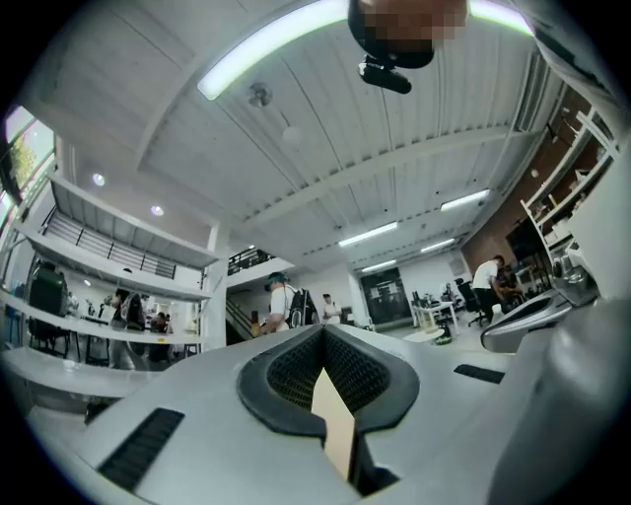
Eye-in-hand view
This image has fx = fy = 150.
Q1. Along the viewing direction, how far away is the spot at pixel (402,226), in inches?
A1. 141 in

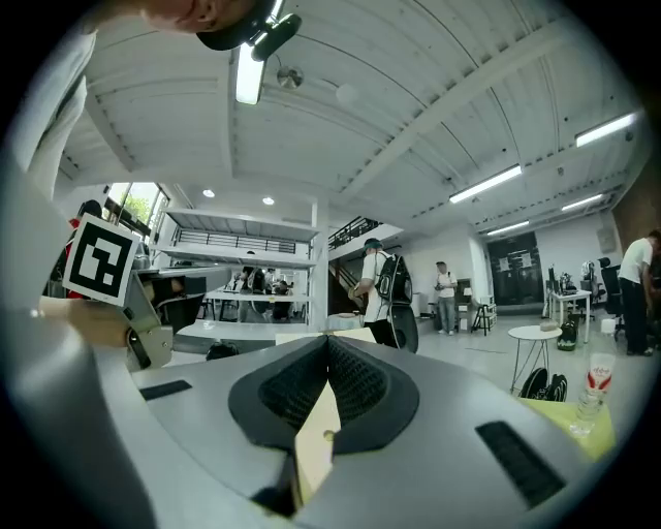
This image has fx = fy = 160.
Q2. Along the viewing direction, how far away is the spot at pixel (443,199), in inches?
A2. 107 in

